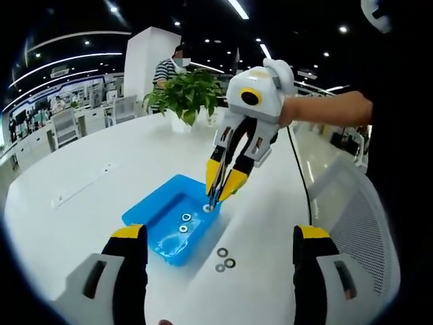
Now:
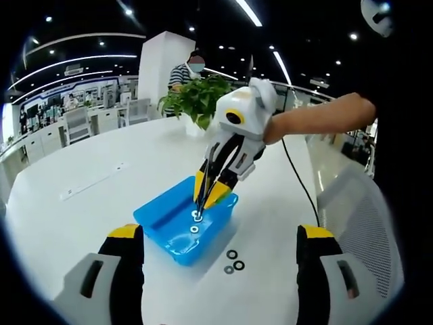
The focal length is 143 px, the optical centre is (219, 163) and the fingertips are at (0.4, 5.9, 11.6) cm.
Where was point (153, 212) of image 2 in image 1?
[142, 214]
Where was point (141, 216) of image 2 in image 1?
[129, 219]
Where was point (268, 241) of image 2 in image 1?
[259, 236]
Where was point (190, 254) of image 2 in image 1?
[180, 255]
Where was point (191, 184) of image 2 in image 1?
[179, 182]
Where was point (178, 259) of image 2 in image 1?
[169, 260]
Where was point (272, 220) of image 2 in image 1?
[263, 215]
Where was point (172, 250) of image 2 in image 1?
[162, 252]
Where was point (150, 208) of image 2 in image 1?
[138, 210]
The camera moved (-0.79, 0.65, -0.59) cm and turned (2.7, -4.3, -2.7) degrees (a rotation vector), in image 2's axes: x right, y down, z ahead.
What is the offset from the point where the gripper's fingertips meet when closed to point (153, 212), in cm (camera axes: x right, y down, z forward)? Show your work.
In image 1: (142, 214)
Lens distortion: too large to triangulate
Depth ≈ 23.9 cm
Right of the camera ≈ -12.3 cm
Down from the camera ≈ 9.4 cm
From the fingertips = (right, down, depth) − fingertips = (-12.3, 9.4, 23.9) − (0.4, 5.9, 11.6) = (-12.7, 3.5, 12.3) cm
Between the fingers? no
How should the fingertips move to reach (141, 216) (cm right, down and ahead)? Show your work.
In image 1: (129, 219)
Lens distortion: too large to triangulate
Depth ≈ 21.1 cm
Right of the camera ≈ -13.7 cm
Down from the camera ≈ 9.3 cm
From the fingertips = (right, down, depth) − fingertips = (-13.7, 9.3, 21.1) − (0.4, 5.9, 11.6) = (-14.1, 3.4, 9.5) cm
Between the fingers? no
